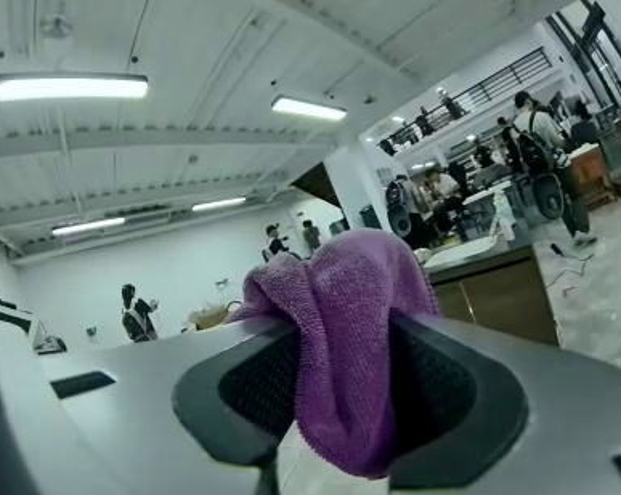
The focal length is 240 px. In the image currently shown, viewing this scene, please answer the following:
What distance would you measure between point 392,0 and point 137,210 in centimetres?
503.7

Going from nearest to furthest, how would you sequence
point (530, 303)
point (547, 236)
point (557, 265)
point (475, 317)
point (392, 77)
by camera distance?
point (530, 303) → point (475, 317) → point (557, 265) → point (547, 236) → point (392, 77)

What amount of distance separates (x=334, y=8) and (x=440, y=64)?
2330 millimetres

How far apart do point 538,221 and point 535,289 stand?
287.9cm

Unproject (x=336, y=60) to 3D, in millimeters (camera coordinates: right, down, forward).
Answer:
(222, -2082, 2177)

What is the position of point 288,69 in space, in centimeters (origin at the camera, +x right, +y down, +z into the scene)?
(-30.9, -185.0, 213.5)

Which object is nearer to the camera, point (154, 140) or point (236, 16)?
point (236, 16)

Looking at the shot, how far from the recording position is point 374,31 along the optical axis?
5.940 ft

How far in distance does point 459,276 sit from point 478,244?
0.918 feet

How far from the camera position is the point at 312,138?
13.262 ft

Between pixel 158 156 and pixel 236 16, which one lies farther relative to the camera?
pixel 158 156

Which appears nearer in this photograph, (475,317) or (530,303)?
(530,303)

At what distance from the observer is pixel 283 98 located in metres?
2.177

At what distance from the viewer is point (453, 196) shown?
3.436 m

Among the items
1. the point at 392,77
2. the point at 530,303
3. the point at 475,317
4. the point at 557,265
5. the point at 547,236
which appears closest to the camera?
the point at 530,303

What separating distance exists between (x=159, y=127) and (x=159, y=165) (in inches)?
39.12

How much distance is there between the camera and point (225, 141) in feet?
9.582

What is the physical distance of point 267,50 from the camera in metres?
1.764

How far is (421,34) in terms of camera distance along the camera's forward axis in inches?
77.08

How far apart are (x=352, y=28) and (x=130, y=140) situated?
257.7 cm

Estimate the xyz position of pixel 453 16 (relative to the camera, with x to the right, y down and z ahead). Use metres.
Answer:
(1.619, -2.663, 1.680)

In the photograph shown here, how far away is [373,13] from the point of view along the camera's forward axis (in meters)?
1.549

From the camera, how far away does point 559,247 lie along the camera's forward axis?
5.924 ft
